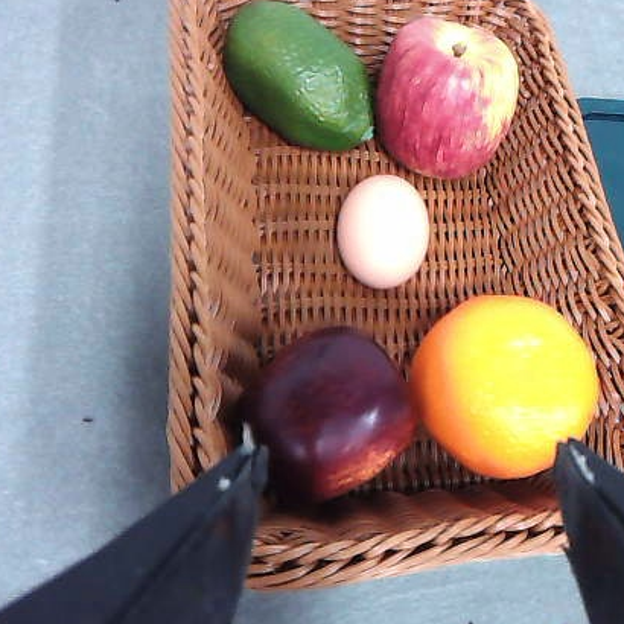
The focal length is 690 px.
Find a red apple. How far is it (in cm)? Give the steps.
Position in the image: (445, 95)
Endpoints: (425, 175), (464, 25)
Apparent size = √((464 - 425)² + (175 - 25)²) = 155 px
Physical size ≈ 7.5 cm
Distance = focal length · physical size / apparent size = 690 · 7.5 / 155 = 33.4 cm
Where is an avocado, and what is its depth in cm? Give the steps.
Position in the image: (297, 73)
Endpoints: (229, 22), (371, 136)
Apparent size = √((371 - 229)² + (136 - 22)²) = 182 px
Physical size ≈ 8.5 cm
Distance = focal length · physical size / apparent size = 690 · 8.5 / 182 = 32.2 cm
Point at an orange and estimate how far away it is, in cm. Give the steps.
Position in the image: (506, 382)
Endpoints: (440, 445), (569, 322)
Apparent size = √((569 - 440)² + (445 - 322)²) = 178 px
Physical size ≈ 7.3 cm
Distance = focal length · physical size / apparent size = 690 · 7.3 / 178 = 28.3 cm
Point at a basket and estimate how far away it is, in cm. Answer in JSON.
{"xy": [215, 236], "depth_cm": 28.4}
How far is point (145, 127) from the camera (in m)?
0.361
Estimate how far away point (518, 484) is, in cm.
30.3
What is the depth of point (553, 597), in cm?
30.6
